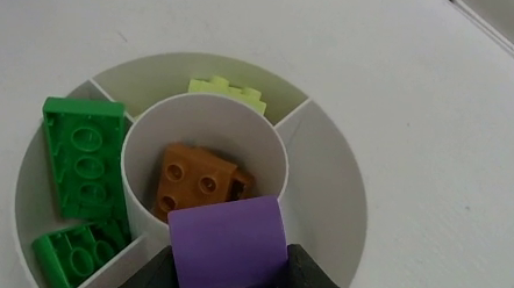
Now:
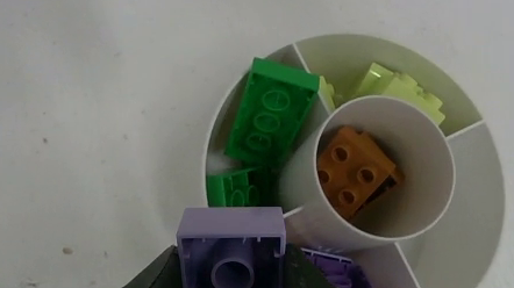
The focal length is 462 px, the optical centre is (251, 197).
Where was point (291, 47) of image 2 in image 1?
[89, 83]
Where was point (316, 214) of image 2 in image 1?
[155, 236]
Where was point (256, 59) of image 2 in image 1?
[49, 99]
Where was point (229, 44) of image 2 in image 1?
hidden
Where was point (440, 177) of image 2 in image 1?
[275, 157]
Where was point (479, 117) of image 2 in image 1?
[305, 97]
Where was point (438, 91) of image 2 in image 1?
[261, 87]
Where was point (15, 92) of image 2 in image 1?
out of view
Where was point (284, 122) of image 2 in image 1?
[108, 161]
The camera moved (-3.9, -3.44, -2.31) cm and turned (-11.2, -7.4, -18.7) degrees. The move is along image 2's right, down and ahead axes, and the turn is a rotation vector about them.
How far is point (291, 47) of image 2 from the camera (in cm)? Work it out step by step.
Same point in image 1: (89, 83)
Lens distortion: small
With the camera's turn undone = (89, 83) rotated by (11.2, 7.4, 18.7) degrees = (204, -52)
Shift in y = -52 - 47 = -99 px
Pixels from centre = -52 - 197 = -249 px
Depth = (focal length · move down - pixels from centre · move ahead) / shift = (462 · (-3.44) - (-249) · (-2.31)) / (-99) = (-1589.28 - 575.19) / (-99) = -2164.47 / (-99) = 21.9 cm
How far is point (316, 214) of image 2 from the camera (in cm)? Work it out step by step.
Same point in image 1: (155, 236)
Lens distortion: small
With the camera's turn undone = (155, 236) rotated by (11.2, 7.4, 18.7) degrees = (222, 124)
Shift in x = 222 - 316 = -94 px
Pixels from centre = 222 - 251 = -29 px
Depth = (focal length · move right - pixels from centre · move ahead) / shift = (462 · (-3.9) - (-29) · (-2.31)) / (-94) = (-1801.8 - 66.99) / (-94) = -1868.79 / (-94) = 19.9 cm
